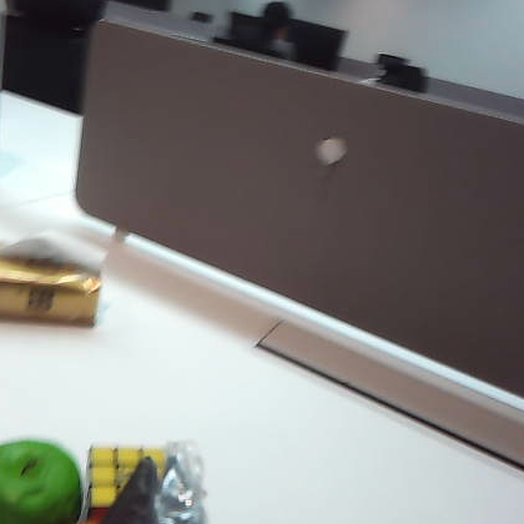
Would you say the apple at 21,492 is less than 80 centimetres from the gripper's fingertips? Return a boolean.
true
